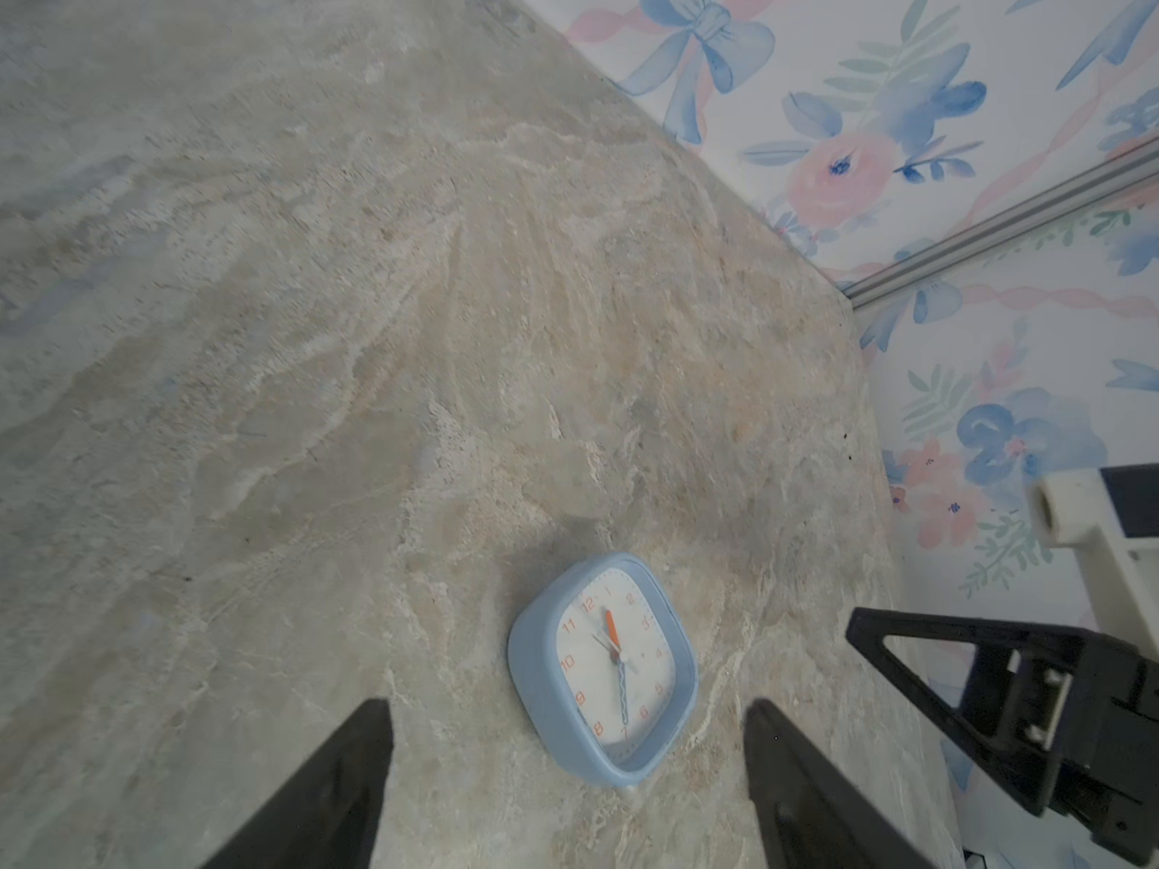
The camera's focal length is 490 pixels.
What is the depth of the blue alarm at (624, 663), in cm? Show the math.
Real span ≈ 9.6 cm
Edge pixels: (529, 714), (684, 632)
Span in the image = √((684 − 529)² + (714 − 632)²) = 175 px
Distance = focal length × real span / span in the image = 490 × 9.6 / 175 = 26.9 cm
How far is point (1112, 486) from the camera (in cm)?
21.4
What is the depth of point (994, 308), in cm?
68.0
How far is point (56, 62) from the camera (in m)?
0.188
